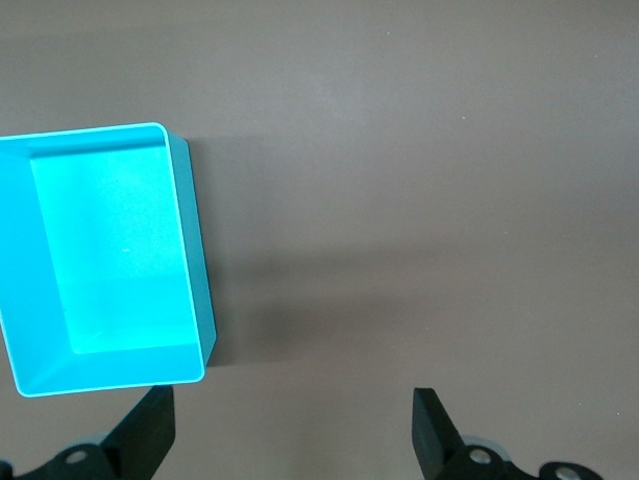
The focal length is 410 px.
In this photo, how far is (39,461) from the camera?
64.4 centimetres

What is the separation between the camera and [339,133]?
0.557 metres

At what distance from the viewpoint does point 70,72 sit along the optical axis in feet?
1.772

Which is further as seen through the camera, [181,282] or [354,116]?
[181,282]

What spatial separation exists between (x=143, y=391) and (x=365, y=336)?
356mm

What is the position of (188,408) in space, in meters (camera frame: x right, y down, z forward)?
(-0.206, 0.264, 0.630)

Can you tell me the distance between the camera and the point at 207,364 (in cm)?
61.7

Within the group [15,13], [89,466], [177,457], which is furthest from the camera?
[177,457]

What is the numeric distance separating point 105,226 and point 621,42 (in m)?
0.754

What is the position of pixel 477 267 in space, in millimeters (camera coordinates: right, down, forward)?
(233, 41, 592)

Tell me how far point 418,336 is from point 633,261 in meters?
0.336

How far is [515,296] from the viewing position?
1.971 feet

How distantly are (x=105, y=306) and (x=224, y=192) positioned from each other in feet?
0.821

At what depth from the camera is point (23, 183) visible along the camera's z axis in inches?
21.39

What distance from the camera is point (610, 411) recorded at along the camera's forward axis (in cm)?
63.6

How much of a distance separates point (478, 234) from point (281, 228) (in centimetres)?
28.5

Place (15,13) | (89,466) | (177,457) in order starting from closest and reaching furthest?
(89,466) < (15,13) < (177,457)

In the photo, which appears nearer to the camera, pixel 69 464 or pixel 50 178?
pixel 69 464

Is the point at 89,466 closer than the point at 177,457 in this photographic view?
Yes

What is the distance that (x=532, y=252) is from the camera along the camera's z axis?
1.930ft

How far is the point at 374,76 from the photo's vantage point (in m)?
0.544

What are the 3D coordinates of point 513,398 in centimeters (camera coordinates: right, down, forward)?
(30.6, 25.0, 63.1)

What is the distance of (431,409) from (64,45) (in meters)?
0.634
